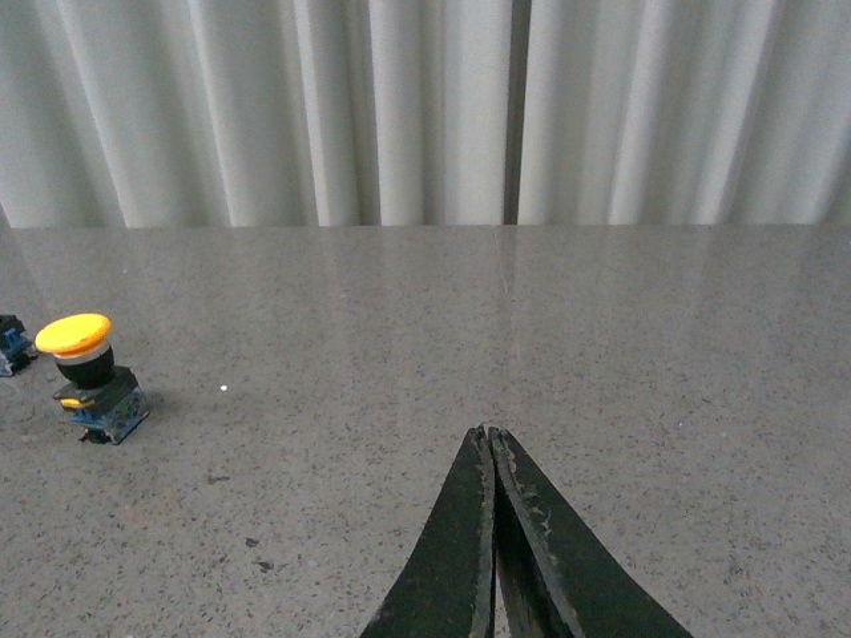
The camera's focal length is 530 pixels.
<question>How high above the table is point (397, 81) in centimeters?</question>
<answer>16.6</answer>
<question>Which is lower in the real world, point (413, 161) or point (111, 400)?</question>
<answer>point (111, 400)</answer>
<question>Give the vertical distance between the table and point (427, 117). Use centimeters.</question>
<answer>12.2</answer>
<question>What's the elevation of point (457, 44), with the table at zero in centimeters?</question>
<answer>20.3</answer>
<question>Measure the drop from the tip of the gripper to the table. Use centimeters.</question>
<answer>16.3</answer>
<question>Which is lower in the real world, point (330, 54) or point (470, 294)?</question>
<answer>point (470, 294)</answer>
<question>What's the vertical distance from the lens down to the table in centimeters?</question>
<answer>23.4</answer>
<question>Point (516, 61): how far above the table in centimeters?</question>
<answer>18.5</answer>
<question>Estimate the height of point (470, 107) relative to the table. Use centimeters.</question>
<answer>13.6</answer>
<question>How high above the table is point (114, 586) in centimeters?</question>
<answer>0.0</answer>
